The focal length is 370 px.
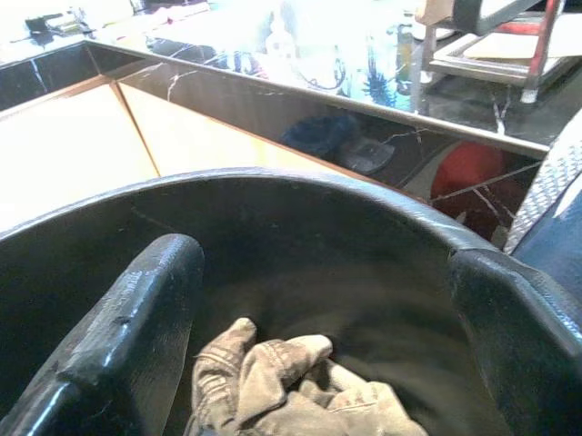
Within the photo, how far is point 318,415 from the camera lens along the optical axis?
20.7 cm

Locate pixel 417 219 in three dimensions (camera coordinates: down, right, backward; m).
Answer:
(0.001, 0.049, -0.147)

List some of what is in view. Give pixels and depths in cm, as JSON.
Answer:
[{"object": "tan crumpled cloth", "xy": [282, 385], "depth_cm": 22.1}]

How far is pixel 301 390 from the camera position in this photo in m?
0.225

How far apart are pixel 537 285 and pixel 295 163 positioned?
524 mm

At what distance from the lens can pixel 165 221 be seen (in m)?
0.220

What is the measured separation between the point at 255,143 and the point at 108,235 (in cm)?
46.0

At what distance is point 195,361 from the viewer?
0.250 metres

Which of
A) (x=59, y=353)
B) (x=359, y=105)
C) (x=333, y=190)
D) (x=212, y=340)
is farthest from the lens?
(x=359, y=105)

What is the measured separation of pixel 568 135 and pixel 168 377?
27.0cm

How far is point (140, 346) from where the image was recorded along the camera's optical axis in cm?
6.2

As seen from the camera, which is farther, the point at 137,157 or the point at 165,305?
the point at 137,157

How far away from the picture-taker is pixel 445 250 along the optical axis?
13.9 centimetres

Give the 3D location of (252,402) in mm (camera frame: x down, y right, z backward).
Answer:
(107, -24, -212)

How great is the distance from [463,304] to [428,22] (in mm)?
295

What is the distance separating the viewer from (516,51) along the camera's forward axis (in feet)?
1.111

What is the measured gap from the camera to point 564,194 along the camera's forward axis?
0.828 feet

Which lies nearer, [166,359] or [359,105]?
[166,359]
